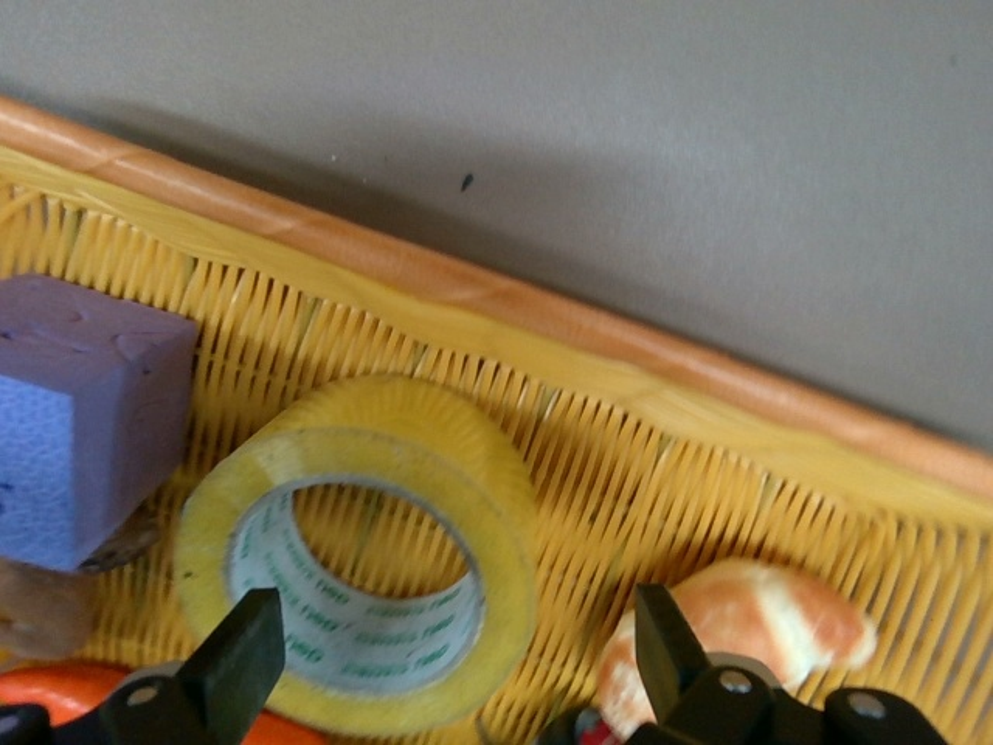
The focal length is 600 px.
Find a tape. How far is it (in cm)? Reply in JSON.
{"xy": [377, 666], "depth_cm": 20.6}
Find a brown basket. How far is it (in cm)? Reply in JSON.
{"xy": [677, 458], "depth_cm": 20.8}
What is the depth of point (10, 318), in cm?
17.5
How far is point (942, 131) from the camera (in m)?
0.18
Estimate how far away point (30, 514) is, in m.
0.17
